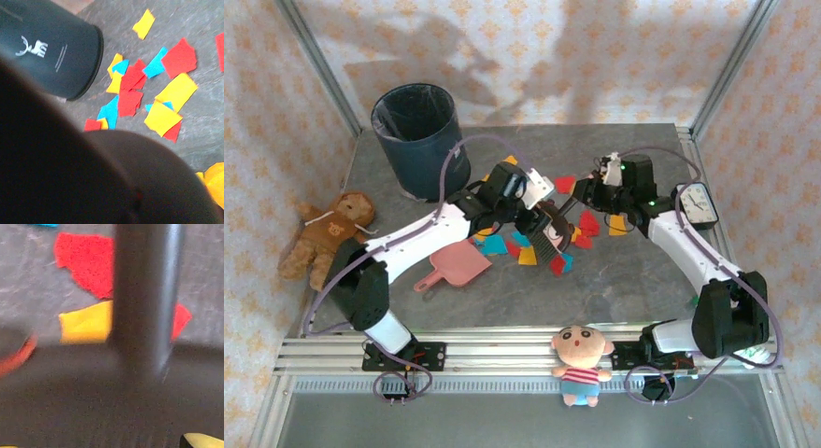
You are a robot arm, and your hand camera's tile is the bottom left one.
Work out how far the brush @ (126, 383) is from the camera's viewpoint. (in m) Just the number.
0.113

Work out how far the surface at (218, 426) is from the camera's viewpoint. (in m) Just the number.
0.120

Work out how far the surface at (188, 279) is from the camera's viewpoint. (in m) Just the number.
0.306

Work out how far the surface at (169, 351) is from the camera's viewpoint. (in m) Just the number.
0.116

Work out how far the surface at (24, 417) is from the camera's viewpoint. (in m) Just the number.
0.113

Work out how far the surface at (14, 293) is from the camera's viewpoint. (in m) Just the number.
0.285

